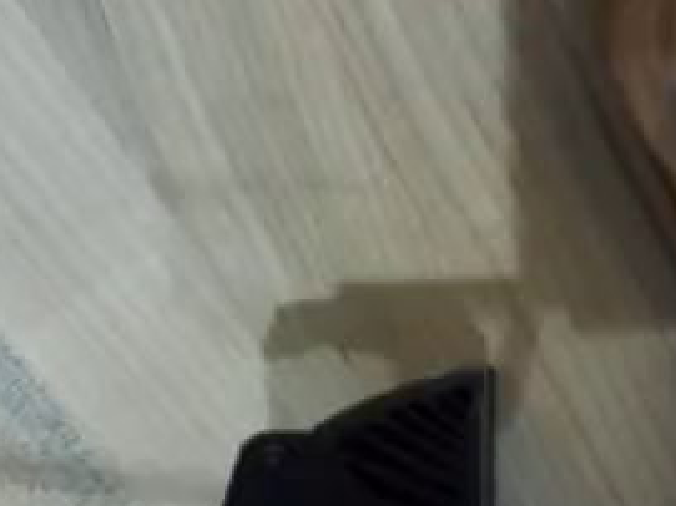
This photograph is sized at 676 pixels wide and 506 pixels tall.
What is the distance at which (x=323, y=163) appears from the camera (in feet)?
0.65

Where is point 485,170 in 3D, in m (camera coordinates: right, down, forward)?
(0.032, -0.018, 0.195)

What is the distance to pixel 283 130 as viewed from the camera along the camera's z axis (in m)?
0.20

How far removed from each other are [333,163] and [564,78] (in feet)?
0.17

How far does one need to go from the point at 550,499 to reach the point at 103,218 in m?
0.12

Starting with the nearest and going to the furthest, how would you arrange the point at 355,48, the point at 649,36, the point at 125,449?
the point at 649,36 → the point at 355,48 → the point at 125,449

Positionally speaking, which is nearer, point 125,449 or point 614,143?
point 614,143

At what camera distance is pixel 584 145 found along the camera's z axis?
19.3cm

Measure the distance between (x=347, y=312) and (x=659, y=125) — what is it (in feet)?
0.26

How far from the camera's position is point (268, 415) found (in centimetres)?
21.1

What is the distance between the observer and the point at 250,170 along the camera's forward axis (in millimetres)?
198

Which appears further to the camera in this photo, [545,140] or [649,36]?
[545,140]

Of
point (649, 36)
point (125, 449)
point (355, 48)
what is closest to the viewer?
point (649, 36)

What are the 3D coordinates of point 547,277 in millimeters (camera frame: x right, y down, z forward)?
(47, 5, 200)

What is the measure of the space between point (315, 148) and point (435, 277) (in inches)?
1.48

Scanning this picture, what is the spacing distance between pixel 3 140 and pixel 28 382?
0.05m

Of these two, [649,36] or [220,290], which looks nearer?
[649,36]

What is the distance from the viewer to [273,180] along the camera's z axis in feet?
0.65

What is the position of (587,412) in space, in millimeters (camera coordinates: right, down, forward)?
(59, 37, 207)

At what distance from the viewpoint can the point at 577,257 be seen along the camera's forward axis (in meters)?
0.20

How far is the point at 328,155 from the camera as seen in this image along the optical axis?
0.20 meters

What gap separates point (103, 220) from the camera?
0.665 ft

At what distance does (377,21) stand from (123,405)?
0.330 feet
